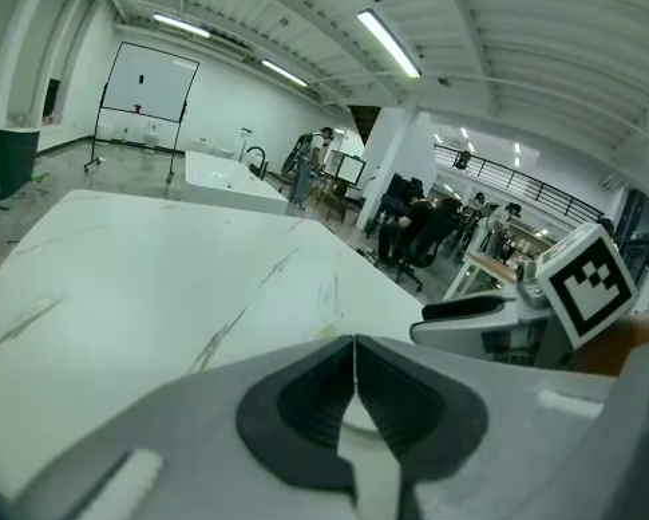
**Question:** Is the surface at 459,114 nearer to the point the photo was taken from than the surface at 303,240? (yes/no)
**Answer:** No

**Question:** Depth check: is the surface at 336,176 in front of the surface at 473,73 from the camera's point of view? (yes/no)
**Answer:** No

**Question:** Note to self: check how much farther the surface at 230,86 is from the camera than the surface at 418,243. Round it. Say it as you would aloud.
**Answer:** One hundred sixty-five centimetres

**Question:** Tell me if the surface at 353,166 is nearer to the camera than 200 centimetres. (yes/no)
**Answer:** No

